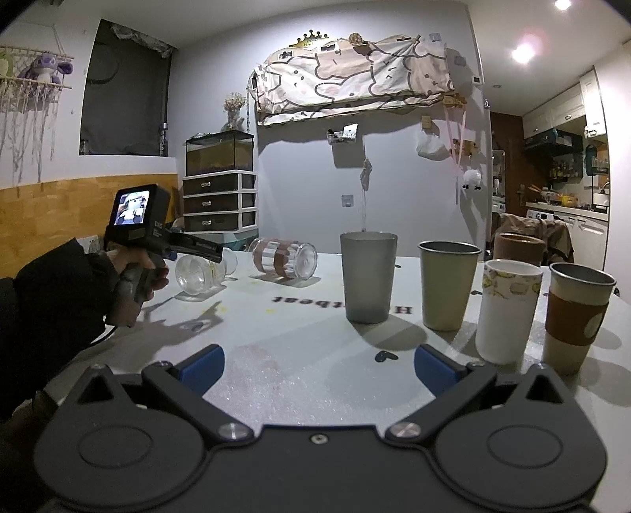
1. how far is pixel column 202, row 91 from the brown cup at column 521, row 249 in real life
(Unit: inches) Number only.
71.0
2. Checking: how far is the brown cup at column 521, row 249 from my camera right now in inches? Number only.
12.0
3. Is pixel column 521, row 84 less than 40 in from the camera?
No
